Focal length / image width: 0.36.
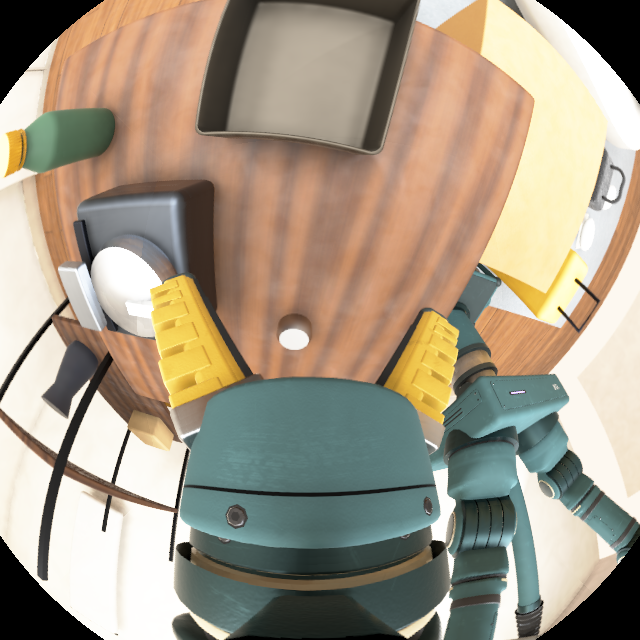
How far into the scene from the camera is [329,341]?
0.320 metres

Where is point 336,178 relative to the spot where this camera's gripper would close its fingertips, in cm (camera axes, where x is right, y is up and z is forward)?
(2.1, 12.6, 6.8)

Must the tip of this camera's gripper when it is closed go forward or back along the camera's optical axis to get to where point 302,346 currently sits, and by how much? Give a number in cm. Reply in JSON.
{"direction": "forward", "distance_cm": 17.2}

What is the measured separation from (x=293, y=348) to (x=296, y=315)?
4.3 cm

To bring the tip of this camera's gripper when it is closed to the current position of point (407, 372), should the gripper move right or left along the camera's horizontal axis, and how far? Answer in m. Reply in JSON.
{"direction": "right", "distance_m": 0.036}

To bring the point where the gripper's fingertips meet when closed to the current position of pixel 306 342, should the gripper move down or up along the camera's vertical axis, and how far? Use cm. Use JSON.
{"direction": "down", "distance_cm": 3.2}

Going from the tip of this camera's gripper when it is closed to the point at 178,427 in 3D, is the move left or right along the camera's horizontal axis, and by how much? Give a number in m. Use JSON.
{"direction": "left", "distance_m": 0.028}

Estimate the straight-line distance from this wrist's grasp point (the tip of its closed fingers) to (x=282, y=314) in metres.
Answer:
0.174

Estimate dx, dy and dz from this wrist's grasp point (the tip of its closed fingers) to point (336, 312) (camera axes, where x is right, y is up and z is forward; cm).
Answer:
(2.6, 0.5, 17.0)

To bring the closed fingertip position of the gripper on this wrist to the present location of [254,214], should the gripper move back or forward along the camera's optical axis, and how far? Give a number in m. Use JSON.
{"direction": "forward", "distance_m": 0.087}

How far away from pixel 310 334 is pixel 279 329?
38mm

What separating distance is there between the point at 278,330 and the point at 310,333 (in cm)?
3.9

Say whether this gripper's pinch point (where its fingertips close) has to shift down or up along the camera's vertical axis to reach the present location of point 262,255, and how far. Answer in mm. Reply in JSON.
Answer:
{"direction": "up", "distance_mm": 64}

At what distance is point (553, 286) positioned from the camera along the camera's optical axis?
0.619m

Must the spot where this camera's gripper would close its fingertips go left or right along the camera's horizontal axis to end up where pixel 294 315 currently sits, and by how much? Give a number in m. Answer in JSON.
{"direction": "left", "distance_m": 0.026}

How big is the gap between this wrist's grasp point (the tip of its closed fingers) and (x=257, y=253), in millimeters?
146

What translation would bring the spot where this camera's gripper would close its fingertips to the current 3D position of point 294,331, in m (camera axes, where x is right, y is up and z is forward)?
(-0.025, -0.017, 0.155)

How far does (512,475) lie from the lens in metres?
0.234

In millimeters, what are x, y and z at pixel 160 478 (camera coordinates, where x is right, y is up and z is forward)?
(-939, -933, 913)

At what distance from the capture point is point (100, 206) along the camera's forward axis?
0.112 meters
